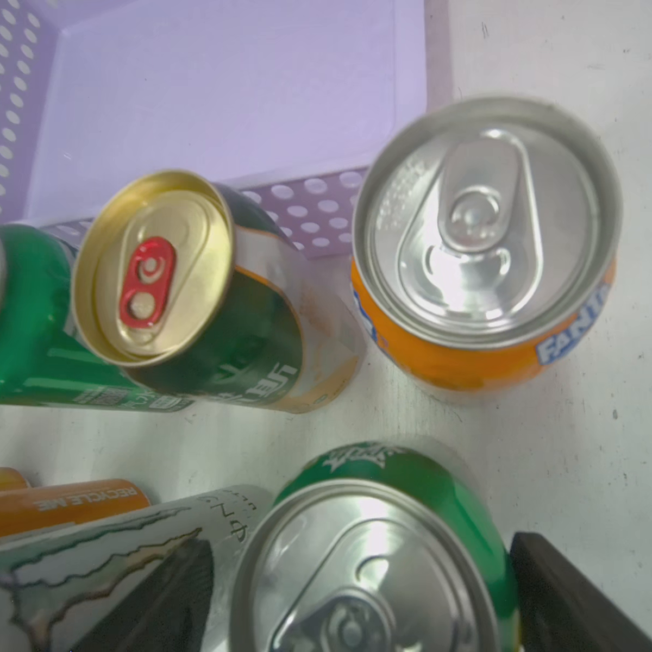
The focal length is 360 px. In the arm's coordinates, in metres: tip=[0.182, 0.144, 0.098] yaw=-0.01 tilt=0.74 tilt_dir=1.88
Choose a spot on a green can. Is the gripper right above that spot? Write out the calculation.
Green can: at (378, 569)
Where the gripper would land: (340, 548)
Error right in the image ~ 0.014 m
Error up in the image ~ 0.003 m
Image right, in the arm's axes = (cos(yaw), sin(yaw)) = (cos(-0.01), sin(-0.01)) = (1.000, -0.010)
Image up, in the arm's axes = (-sin(yaw), cos(yaw)) = (0.010, 1.000)
Move = error right * image right + error up * image up = 0.014 * (1.000, -0.010) + 0.003 * (0.010, 1.000) = (0.014, 0.003) m
Target = tip + move = (0.182, 0.144) + (0.014, 0.003) = (0.196, 0.147) m
Length of the move = sqrt(0.014**2 + 0.003**2) = 0.014 m
Lined up (within 0.02 m)? 0.014 < 0.02, so yes
